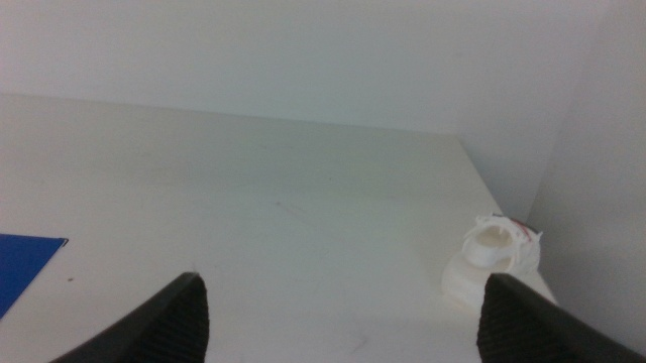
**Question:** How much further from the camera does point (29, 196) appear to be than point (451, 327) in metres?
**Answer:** 0.095 m

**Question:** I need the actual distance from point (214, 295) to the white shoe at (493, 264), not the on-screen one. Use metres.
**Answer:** 0.214 m

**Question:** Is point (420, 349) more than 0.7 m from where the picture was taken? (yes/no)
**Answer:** No

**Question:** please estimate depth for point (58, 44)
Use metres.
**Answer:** 0.614 m

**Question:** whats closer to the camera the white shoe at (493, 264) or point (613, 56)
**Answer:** The white shoe at (493, 264)

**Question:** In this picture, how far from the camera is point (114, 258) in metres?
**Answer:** 0.366 m

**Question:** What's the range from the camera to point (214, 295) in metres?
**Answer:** 0.339 m

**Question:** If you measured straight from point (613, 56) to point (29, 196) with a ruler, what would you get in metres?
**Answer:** 0.687 m

